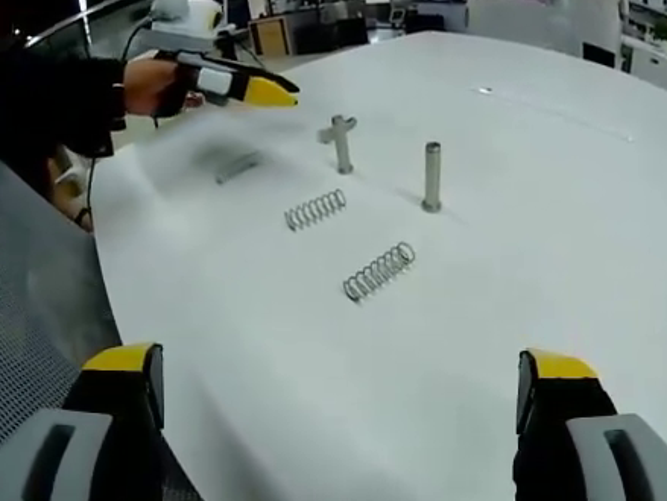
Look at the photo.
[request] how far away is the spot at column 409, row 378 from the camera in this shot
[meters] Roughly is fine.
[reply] 0.16 m
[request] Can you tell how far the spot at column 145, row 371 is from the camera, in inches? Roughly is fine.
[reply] 3 in
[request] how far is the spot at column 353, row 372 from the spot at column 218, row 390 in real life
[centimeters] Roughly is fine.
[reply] 8 cm
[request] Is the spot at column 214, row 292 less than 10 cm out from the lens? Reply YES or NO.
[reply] NO
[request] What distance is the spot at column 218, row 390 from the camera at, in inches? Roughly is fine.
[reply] 7 in
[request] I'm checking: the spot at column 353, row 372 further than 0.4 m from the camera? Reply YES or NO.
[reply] NO
